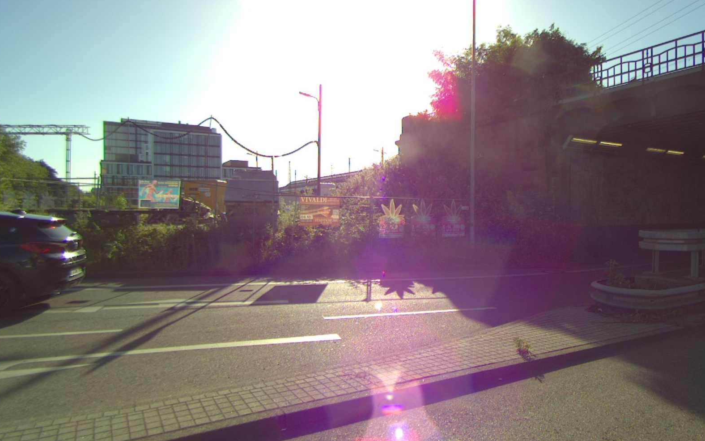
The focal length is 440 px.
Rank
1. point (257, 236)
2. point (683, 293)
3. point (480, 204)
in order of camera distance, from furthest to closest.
point (480, 204)
point (257, 236)
point (683, 293)

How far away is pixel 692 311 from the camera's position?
6.75 m

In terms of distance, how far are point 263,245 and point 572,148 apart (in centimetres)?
1156

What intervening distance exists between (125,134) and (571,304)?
2611 centimetres

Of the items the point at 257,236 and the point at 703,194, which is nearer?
the point at 257,236

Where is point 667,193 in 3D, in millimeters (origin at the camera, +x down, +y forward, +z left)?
(-1160, 19019, -14270)

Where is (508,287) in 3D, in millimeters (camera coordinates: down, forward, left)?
(1418, 9577, -3461)

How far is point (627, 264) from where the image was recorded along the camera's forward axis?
1380 cm

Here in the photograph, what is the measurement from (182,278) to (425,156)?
12.1 m

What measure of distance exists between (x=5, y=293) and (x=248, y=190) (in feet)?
27.8

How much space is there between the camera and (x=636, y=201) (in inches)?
702

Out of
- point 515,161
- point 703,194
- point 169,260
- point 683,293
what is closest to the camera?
point 683,293

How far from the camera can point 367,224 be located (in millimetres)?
13564

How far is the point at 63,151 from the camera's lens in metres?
27.5

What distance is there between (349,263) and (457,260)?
3455mm

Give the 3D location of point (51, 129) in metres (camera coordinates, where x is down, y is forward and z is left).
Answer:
(-5.22, 27.43, 17.81)

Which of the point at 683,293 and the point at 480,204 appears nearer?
the point at 683,293

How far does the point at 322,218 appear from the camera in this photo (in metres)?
13.2

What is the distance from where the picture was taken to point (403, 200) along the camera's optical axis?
16.2 metres

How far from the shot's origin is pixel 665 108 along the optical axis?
12.7 metres

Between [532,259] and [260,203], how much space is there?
30.0 ft

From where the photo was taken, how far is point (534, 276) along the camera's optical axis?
11.0 metres

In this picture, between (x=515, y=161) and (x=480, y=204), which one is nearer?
(x=480, y=204)
